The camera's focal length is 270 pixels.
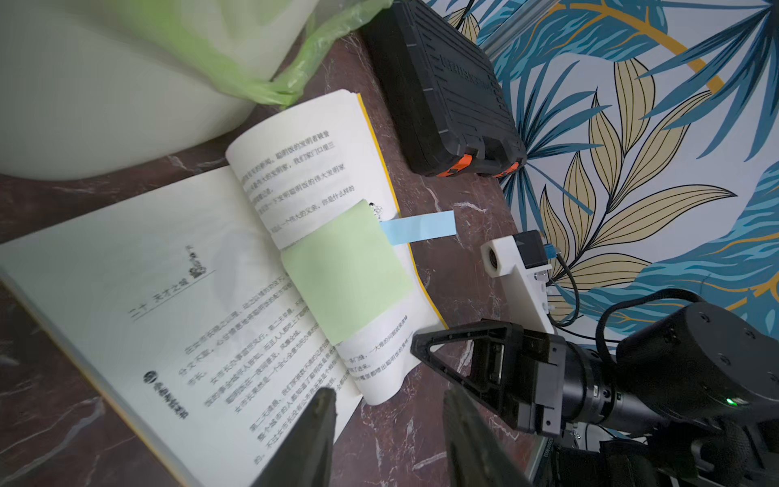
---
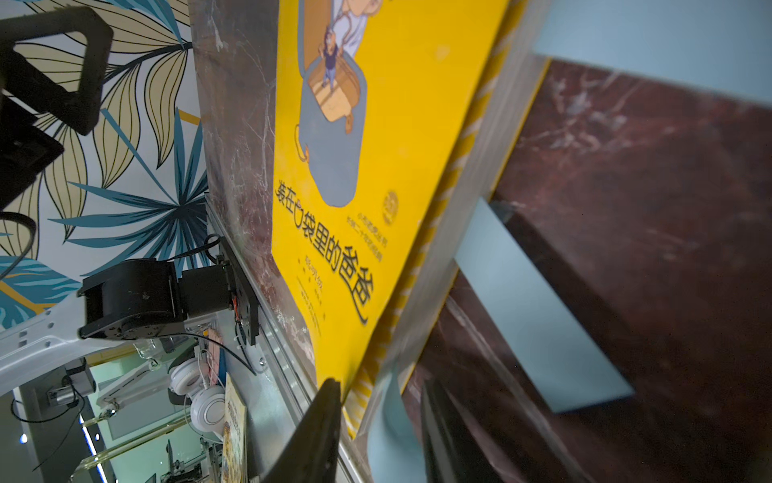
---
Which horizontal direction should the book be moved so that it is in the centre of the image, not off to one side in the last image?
Right.

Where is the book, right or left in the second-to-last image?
Left.

